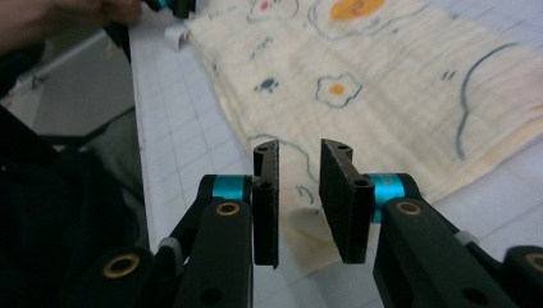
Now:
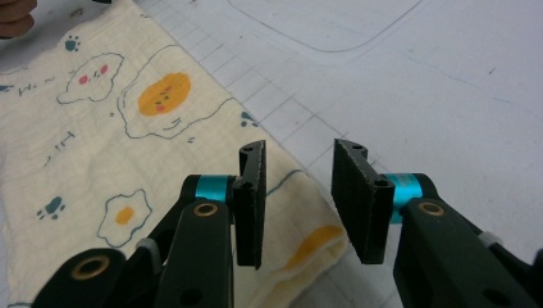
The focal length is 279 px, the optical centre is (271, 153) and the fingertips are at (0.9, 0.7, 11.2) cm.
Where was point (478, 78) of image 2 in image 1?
out of view
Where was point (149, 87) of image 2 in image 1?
[339, 1]
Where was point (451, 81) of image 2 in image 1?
out of view
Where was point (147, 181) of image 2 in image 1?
[353, 67]
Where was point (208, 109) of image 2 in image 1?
[410, 9]
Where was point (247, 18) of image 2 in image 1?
out of view
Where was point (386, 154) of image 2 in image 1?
out of view
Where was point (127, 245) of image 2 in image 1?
[344, 107]
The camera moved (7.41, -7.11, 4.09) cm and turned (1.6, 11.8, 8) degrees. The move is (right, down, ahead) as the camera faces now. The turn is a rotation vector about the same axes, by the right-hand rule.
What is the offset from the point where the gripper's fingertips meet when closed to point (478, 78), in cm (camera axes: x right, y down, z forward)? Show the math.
In image 1: out of view, so can't triangulate
Depth by eye ≈ 12.9 cm
Right of the camera = (x - centre x) * depth / focal length = (478 - 271) * 12.9 / 279 = 9.6 cm
Down from the camera = (y - centre y) * depth / focal length = (78 - 153) * 12.9 / 279 = -3.5 cm
From the fingertips = (right, down, depth) - fingertips = (9.6, -3.5, 12.9) - (0.9, 0.7, 11.2) = (8.7, -4.2, 1.7) cm
Between the fingers? no
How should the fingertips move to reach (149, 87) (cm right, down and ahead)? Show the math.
In image 1: (339, 1)
Lens distortion: small
Without the rotation = (339, 1) rotated by (-1.6, -11.8, -8) degrees = (260, 10)
Disparity in x = 260 - 149 = 111 px
Pixels from centre = 260 - 271 = -11 px
Depth = (focal length * move right - pixels from centre * move ahead) / disparity = (279 * 7.41 - (-11) * 4.09) / 111 = (2067.39 - (-44.99)) / 111 = 2112.38 / 111 = 19.0 cm
Right of the camera = (x - centre x) * depth / focal length = (149 - 271) * 19.0 / 279 = -8.3 cm
Down from the camera = (y - centre y) * depth / focal length = (87 - 153) * 19.0 / 279 = -4.5 cm
From the fingertips = (right, down, depth) - fingertips = (-8.3, -4.5, 19.0) - (0.9, 0.7, 11.2) = (-9.2, -5.2, 7.8) cm
Between the fingers? no
